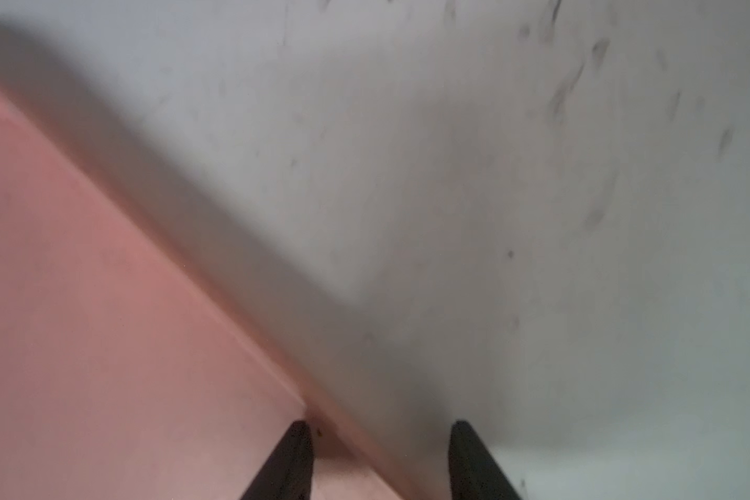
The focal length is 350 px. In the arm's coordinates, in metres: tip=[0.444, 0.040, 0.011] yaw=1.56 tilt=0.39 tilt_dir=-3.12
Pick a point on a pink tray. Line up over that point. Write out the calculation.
Pink tray: pixel (85, 409)
Where the gripper would land: (379, 440)
Gap right in the image: about -0.080 m
Gap up in the image: about 0.007 m
Image right, in the arm's axes = (cos(yaw), sin(yaw)) = (cos(1.56), sin(1.56)) = (0.011, 1.000)
Image up, in the arm's axes = (-sin(yaw), cos(yaw)) = (-1.000, 0.011)
Move = gap right * image right + gap up * image up = -0.080 * (0.011, 1.000) + 0.007 * (-1.000, 0.011) = (-0.008, -0.080) m
Goal = tip + move = (0.444, 0.040) + (-0.008, -0.080) = (0.436, -0.040) m
Distance to move = sqrt((-0.008)^2 + (-0.080)^2) = 0.080 m
Lined up to begin with (within 0.02 m)? 0.080 >= 0.02, so no
